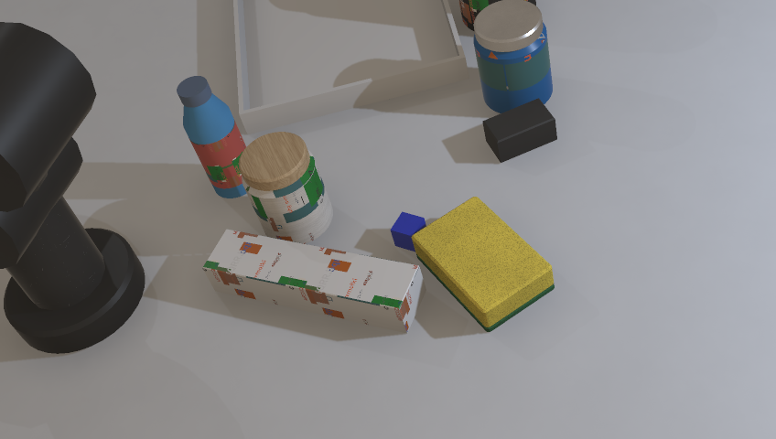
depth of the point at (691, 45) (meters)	1.013
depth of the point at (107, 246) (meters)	0.945
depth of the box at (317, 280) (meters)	0.860
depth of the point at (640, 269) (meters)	0.843
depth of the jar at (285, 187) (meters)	0.884
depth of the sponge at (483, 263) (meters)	0.842
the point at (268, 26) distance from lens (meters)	1.182
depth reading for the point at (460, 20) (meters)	1.119
